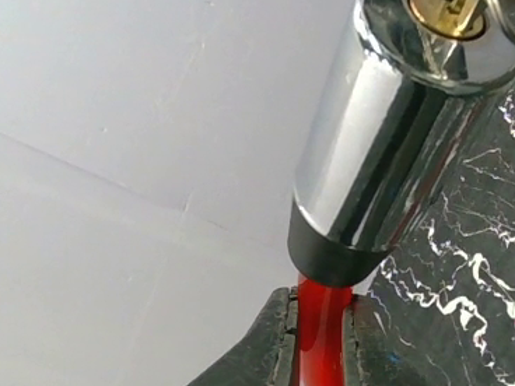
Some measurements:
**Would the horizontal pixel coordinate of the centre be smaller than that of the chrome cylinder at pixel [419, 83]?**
Yes

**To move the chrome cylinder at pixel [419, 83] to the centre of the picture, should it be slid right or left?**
Left

